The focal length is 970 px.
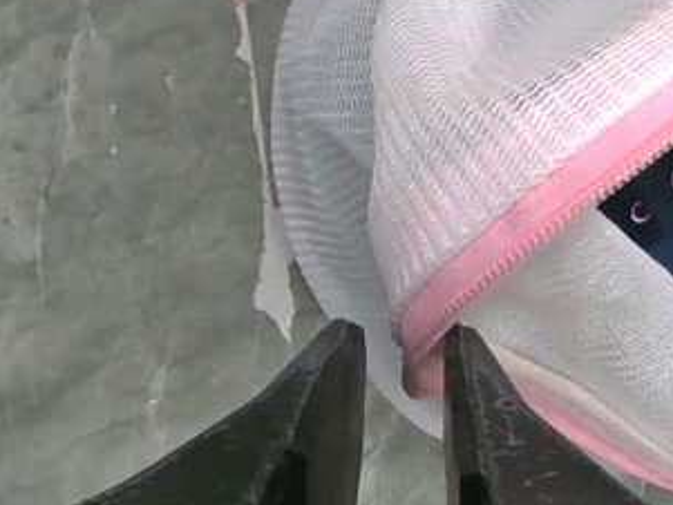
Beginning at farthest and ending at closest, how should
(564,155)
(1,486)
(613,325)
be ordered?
(1,486) → (613,325) → (564,155)

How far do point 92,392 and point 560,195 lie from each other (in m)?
0.12

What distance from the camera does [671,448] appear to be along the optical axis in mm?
167

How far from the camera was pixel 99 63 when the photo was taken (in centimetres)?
21.1

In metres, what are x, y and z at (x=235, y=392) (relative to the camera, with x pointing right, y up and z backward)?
(-0.023, -0.032, -0.229)

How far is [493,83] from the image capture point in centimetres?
14.4

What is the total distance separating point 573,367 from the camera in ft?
0.53

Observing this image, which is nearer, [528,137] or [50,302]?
[528,137]

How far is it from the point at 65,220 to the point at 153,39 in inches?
1.71

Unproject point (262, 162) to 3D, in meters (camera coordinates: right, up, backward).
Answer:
(-0.016, 0.021, -0.227)

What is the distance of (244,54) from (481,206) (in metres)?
0.10

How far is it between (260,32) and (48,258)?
0.07m

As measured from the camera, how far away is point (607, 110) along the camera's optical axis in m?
0.14

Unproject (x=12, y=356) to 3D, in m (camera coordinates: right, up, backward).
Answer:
(-0.066, -0.021, -0.209)

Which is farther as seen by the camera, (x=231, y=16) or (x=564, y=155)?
(x=231, y=16)

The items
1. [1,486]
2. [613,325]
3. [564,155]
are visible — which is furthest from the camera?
[1,486]

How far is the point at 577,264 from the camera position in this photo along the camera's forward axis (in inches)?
5.91

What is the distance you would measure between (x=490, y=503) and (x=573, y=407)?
0.305 feet

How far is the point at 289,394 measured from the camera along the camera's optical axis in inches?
4.37

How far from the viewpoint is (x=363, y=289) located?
8.92 inches

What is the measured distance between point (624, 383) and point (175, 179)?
0.11m

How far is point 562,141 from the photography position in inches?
5.34

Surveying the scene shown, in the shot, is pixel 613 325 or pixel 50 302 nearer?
pixel 613 325
